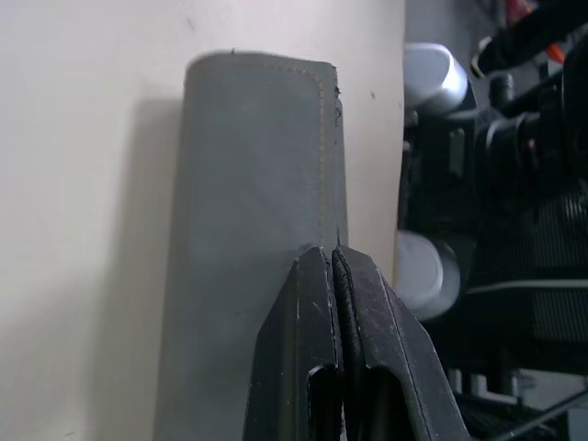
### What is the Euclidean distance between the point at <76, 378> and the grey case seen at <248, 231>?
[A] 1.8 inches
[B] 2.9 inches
B

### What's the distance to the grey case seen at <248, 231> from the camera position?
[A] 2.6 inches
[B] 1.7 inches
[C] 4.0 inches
C

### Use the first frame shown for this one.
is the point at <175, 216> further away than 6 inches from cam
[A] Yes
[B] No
B

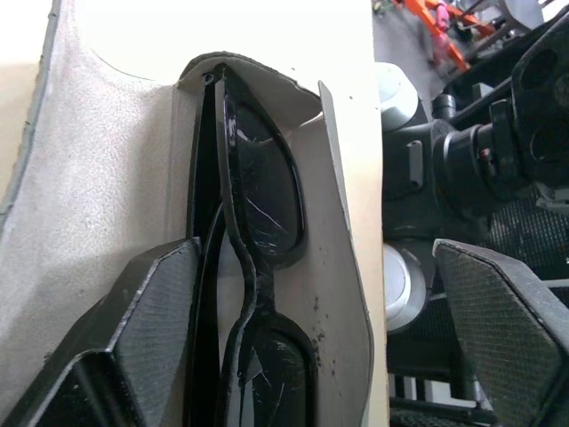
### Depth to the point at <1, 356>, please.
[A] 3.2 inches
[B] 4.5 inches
A

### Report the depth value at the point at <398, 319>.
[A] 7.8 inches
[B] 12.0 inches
B

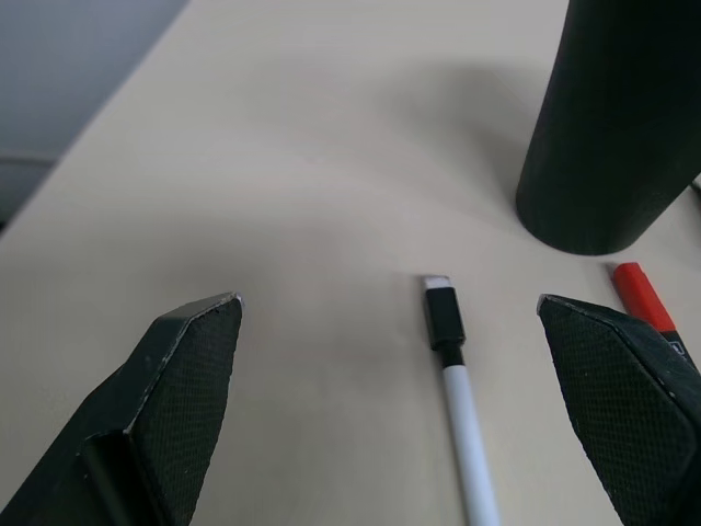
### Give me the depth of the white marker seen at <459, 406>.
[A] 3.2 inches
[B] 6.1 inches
B

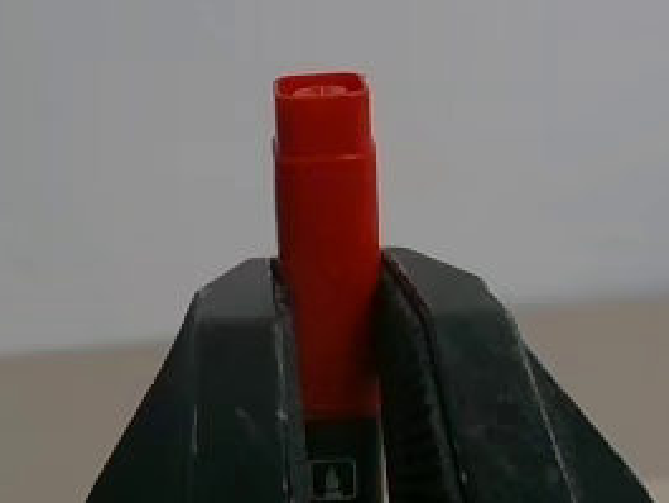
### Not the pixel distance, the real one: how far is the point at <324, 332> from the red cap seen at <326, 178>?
0.6 inches

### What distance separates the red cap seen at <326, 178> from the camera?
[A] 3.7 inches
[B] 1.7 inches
A

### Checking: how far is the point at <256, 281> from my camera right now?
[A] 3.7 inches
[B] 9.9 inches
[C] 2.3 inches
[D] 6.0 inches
A

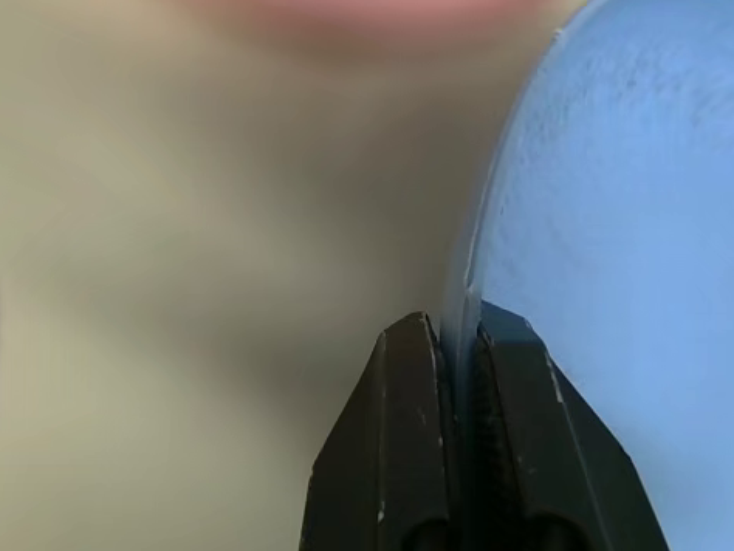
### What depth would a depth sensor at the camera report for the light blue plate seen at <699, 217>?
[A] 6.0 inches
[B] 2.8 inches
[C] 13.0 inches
A

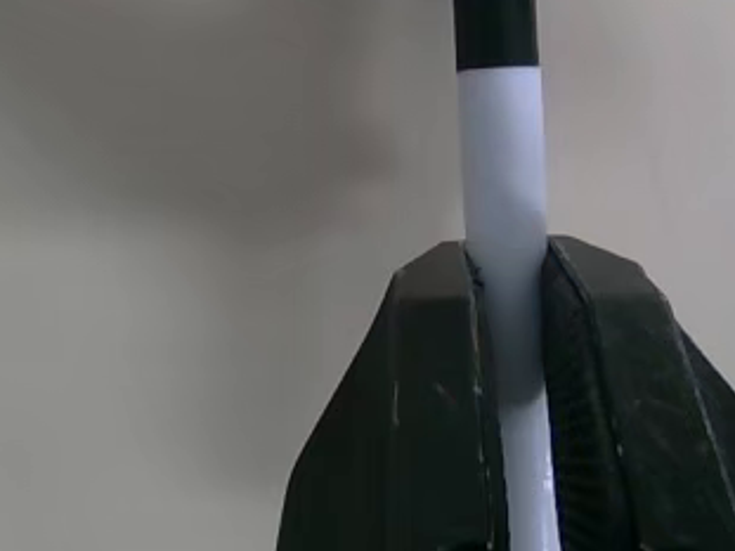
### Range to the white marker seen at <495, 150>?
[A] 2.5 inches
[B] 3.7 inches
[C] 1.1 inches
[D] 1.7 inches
B

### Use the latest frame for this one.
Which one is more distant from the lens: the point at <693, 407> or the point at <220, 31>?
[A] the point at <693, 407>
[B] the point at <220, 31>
B

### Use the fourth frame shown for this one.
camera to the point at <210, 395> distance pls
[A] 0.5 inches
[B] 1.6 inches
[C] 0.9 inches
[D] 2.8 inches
D

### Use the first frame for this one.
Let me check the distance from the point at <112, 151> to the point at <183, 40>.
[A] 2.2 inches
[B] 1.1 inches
A

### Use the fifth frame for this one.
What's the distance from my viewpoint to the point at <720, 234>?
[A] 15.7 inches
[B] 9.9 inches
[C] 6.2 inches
C

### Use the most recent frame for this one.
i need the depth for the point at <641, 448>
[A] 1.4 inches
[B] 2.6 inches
B

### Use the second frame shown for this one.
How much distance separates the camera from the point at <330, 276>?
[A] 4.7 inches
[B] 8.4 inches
A

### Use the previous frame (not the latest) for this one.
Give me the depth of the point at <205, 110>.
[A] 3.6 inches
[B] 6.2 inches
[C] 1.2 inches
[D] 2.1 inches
B

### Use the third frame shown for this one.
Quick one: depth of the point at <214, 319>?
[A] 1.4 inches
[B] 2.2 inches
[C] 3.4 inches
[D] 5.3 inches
C

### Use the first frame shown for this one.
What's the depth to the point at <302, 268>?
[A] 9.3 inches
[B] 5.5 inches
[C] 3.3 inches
C

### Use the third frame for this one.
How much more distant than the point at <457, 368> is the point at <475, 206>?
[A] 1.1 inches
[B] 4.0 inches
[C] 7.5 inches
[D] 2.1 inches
D

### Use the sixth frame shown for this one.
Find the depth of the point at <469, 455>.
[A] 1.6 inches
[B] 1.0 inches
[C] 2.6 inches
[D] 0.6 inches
C

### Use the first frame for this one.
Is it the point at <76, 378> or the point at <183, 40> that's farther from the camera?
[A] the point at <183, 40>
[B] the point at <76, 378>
A

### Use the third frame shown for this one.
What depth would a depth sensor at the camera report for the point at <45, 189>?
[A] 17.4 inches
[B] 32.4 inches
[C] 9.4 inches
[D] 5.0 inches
C

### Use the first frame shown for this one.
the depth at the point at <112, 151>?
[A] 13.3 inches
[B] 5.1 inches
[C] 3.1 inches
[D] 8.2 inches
B

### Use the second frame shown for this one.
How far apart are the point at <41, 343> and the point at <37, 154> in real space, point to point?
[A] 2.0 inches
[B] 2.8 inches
A

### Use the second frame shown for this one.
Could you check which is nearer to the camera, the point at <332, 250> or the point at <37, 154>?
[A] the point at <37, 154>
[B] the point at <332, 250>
A

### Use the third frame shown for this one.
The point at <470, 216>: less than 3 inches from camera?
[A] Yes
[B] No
B

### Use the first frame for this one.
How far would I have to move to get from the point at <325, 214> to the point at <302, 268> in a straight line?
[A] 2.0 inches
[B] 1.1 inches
B

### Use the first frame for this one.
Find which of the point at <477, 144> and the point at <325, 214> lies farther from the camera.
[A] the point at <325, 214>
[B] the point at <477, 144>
B

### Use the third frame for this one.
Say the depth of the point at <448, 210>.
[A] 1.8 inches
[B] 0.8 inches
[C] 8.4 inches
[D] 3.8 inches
C

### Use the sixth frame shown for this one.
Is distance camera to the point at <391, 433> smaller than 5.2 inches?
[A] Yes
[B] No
A

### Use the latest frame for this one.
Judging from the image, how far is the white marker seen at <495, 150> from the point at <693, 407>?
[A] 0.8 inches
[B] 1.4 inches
B

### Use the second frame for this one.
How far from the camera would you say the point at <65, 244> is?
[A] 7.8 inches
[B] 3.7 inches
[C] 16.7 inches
B

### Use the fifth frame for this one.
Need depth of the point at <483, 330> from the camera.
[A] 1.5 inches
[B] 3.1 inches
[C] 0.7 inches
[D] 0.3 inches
B

